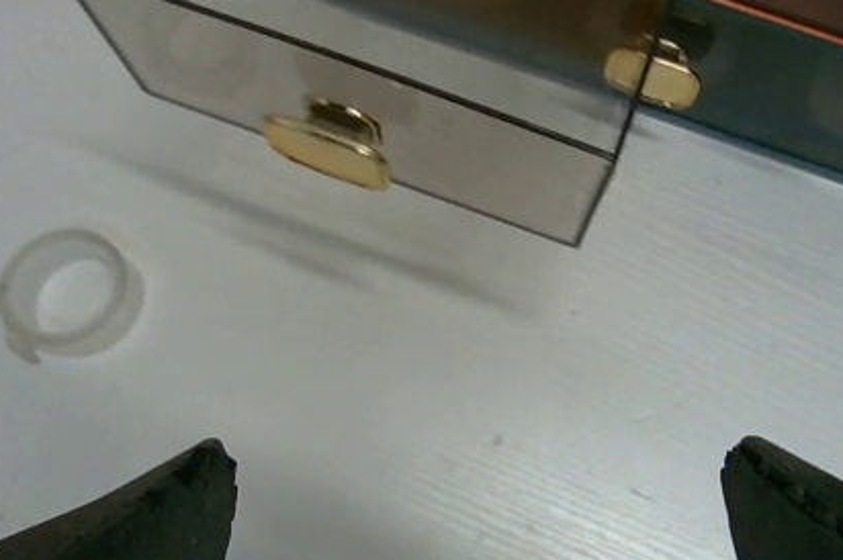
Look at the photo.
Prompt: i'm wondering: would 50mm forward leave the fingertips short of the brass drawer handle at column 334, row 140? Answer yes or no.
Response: yes

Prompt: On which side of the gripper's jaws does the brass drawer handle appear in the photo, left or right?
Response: left

